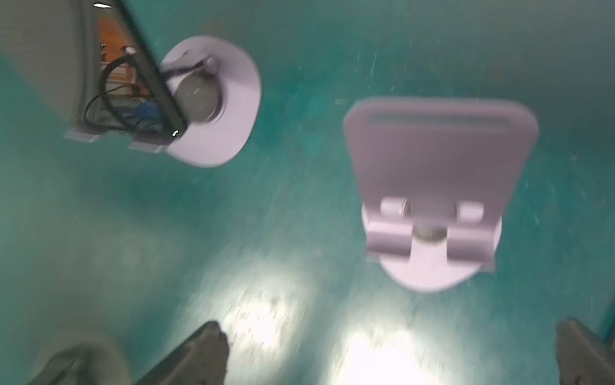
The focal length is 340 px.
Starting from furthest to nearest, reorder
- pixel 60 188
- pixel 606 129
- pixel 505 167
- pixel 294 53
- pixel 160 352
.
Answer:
pixel 60 188
pixel 160 352
pixel 294 53
pixel 606 129
pixel 505 167

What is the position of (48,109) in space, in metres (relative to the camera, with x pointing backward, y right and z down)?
(-0.302, -0.196, -0.063)

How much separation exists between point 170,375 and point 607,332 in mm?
223

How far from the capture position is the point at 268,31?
237 millimetres

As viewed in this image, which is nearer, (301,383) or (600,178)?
(600,178)

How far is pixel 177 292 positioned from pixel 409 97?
205 mm

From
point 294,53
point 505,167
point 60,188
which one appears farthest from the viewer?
point 60,188

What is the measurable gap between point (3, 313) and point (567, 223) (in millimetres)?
409

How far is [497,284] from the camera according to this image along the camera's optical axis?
0.193m

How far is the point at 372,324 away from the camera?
0.221m

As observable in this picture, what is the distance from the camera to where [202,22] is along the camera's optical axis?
25.5 cm

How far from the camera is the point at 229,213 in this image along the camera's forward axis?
25.2cm

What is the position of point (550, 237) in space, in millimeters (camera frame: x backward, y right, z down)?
(-181, 145, 26)

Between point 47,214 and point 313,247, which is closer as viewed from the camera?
point 313,247

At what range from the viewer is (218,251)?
25.6 centimetres

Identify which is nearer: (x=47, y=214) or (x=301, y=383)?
(x=301, y=383)

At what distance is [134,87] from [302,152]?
3.95 inches

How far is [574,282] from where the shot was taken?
0.178m

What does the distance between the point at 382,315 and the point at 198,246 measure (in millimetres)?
135

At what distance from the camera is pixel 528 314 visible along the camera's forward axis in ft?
0.616

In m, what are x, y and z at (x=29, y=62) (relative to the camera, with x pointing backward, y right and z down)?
(-0.175, -0.122, -0.056)

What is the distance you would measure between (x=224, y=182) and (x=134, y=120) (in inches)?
3.06

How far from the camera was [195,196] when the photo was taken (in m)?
0.261
